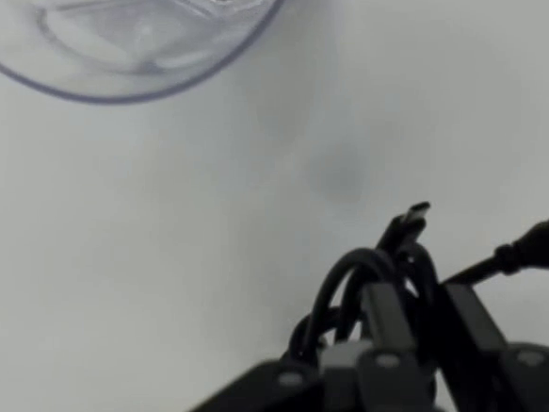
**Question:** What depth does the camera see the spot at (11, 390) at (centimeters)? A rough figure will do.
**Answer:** Around 37 centimeters.

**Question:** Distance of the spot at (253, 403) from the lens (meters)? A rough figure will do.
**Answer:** Around 0.11 meters.

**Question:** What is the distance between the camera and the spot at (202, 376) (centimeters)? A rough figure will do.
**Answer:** Around 35 centimeters.

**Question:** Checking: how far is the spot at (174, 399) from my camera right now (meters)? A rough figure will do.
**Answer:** Around 0.36 meters.

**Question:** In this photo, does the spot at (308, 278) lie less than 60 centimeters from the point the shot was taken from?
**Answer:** Yes.

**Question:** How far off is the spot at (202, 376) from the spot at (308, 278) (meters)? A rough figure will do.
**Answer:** Around 0.08 meters.

